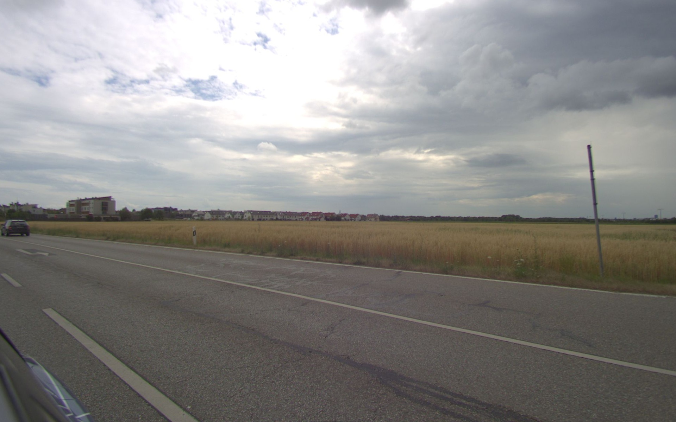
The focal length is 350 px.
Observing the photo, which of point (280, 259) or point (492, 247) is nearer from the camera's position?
point (492, 247)

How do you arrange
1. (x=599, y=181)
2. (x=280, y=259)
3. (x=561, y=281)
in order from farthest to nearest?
1. (x=280, y=259)
2. (x=599, y=181)
3. (x=561, y=281)

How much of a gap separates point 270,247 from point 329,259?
358 cm

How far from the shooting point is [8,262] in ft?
41.0

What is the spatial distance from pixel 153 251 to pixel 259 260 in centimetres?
699

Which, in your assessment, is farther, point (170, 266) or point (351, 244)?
point (351, 244)

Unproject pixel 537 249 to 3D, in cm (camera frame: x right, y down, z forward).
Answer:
(567, 107, 972)

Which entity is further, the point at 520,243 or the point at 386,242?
the point at 386,242

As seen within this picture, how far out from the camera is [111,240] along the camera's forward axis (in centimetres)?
2430

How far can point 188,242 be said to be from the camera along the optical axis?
19.9 metres

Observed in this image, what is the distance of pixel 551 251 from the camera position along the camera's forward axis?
9.77 meters

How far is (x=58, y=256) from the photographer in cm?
1435

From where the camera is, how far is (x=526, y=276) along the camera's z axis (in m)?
7.66

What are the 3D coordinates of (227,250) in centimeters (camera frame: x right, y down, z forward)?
(-464, 173, 1549)

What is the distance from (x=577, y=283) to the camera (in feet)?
22.9

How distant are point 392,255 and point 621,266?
6.11 m

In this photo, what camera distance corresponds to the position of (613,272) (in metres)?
7.73

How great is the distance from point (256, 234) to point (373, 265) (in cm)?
902

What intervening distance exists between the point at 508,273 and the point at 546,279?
2.66ft

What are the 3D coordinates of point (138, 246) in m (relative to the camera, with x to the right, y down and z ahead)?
(-10.81, 1.99, 19.59)

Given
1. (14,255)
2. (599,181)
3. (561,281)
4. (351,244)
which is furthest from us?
(14,255)

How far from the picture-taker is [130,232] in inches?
1044

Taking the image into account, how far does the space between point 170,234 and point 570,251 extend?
21562 millimetres
